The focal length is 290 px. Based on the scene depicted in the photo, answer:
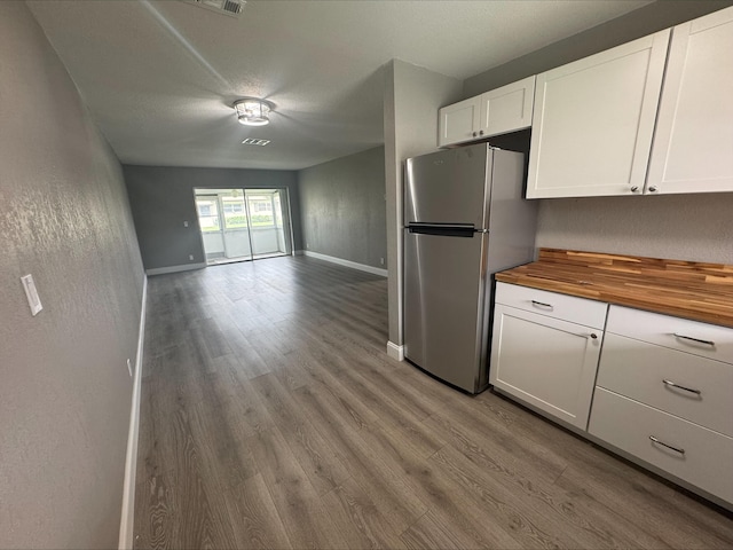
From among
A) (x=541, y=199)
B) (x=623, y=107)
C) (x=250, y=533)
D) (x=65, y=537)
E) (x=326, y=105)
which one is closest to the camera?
(x=65, y=537)

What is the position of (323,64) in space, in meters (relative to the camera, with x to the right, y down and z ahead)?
(-0.32, -1.57, 2.16)

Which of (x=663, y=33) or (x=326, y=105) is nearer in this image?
(x=663, y=33)

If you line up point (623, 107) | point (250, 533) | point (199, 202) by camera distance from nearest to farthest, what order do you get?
point (250, 533)
point (623, 107)
point (199, 202)

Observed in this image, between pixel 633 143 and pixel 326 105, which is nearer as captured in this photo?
pixel 633 143

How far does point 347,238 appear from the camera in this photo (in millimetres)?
6621

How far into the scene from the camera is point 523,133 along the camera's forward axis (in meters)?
2.11

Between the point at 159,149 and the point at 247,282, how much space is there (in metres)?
2.58

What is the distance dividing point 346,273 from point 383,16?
4.72 metres

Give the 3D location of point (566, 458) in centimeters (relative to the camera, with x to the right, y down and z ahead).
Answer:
(108, 100, 157)

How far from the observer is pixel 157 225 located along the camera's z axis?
642 centimetres

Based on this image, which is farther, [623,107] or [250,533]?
[623,107]

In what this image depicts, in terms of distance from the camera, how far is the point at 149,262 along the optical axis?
642 centimetres

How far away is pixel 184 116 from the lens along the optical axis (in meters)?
3.12

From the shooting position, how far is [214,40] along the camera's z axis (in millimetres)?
1801

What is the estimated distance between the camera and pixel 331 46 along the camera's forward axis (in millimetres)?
1917

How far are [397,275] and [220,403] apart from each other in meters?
1.67

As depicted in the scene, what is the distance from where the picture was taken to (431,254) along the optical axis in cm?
214

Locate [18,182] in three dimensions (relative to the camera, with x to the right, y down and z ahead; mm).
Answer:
(-1158, -307, 965)

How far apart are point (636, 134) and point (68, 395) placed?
269 cm

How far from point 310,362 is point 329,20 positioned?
8.11 ft

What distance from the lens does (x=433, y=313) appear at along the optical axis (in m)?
2.23

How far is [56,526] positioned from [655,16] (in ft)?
10.6
